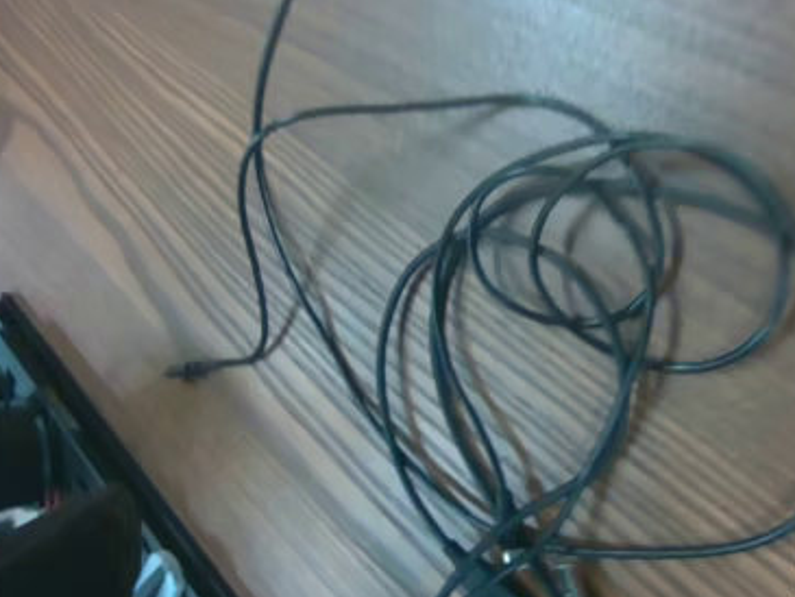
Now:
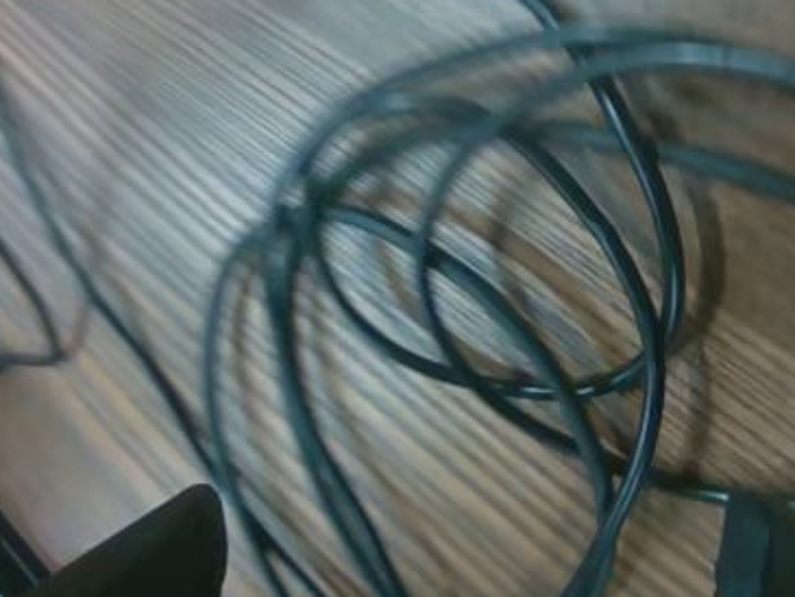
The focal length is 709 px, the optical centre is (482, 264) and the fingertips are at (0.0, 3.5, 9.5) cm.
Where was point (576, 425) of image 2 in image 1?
[612, 339]
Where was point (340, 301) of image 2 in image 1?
[484, 281]
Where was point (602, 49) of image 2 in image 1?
[624, 142]
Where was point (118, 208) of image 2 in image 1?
[333, 249]
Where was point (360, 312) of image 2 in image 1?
[495, 287]
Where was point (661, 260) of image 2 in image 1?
[653, 245]
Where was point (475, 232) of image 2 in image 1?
[558, 243]
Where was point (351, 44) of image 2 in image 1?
[500, 150]
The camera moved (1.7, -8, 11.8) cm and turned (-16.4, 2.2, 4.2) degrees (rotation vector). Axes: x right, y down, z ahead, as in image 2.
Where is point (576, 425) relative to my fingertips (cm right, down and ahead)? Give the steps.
In image 1: (612, 339)
Lens distortion: small
With the camera's turn undone = (612, 339) rotated by (16.4, -2.2, -4.2) degrees = (583, 126)
Disparity in y = 126 - 425 = -299 px
Pixels from centre = 126 - 264 = -138 px
Depth = (focal length * move down - pixels from centre * move ahead) / disparity = (709 * (-8) - (-138) * 11.8) / (-299) = (-5672 - (-1628.4)) / (-299) = -4043.6 / (-299) = 13.5 cm
Right of the camera = (x - centre x) * depth / focal length = (576 - 482) * 13.5 / 709 = 1.8 cm
Down from the camera = (y - centre y) * depth / focal length = (425 - 264) * 13.5 / 709 = 3.1 cm
From the fingertips = (right, down, depth) - fingertips = (1.8, 3.1, 13.5) - (0.0, 3.5, 9.5) = (1.8, -0.4, 4.0) cm
If I closed now, would that point be between the fingertips? no
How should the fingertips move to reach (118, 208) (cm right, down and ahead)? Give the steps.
In image 1: (333, 249)
Lens distortion: small
With the camera's turn undone = (333, 249) rotated by (16.4, -2.2, -4.2) degrees = (288, 51)
Disparity in x = 288 - 118 = 170 px
Pixels from centre = 288 - 482 = -194 px
Depth = (focal length * move right - pixels from centre * move ahead) / disparity = (709 * 1.7 - (-194) * 11.8) / 170 = (1205.3 - (-2289.2)) / 170 = 3494.5 / 170 = 20.6 cm
Right of the camera = (x - centre x) * depth / focal length = (118 - 482) * 20.6 / 709 = -10.6 cm
Down from the camera = (y - centre y) * depth / focal length = (208 - 264) * 20.6 / 709 = -1.6 cm
From the fingertips = (right, down, depth) - fingertips = (-10.6, -1.6, 20.6) - (0.0, 3.5, 9.5) = (-10.6, -5.1, 11.1) cm
If I closed now, would that point be between the fingertips? no
